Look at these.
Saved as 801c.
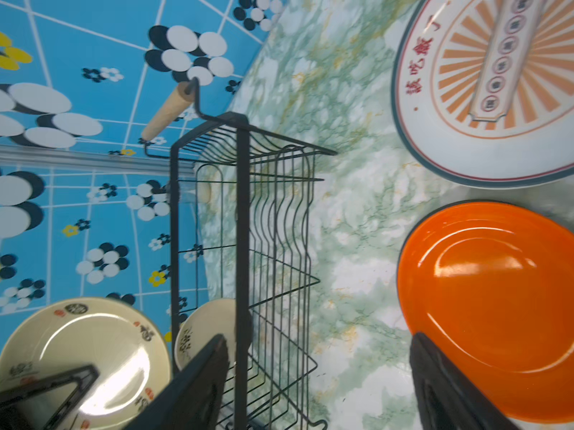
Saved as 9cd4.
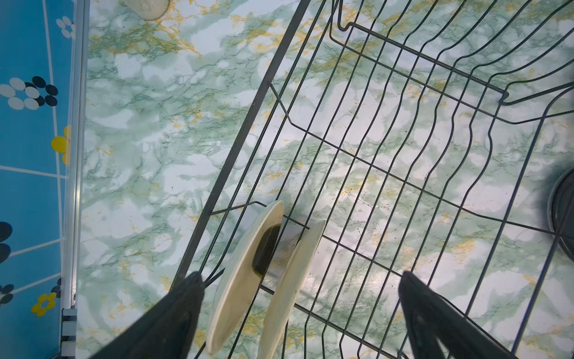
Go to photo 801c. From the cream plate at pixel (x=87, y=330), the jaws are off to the right as seen in the photo.
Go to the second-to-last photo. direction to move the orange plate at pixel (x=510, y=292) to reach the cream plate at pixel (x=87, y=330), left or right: left
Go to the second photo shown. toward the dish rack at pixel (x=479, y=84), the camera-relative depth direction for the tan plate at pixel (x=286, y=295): farther
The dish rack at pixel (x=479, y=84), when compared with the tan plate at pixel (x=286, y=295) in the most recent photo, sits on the right.
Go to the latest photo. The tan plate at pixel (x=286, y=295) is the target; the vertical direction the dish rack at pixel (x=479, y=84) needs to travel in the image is down.
